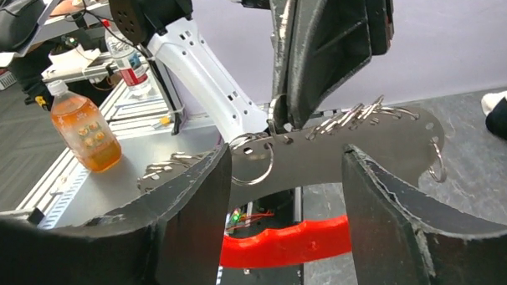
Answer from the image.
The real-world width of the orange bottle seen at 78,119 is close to 8 centimetres.
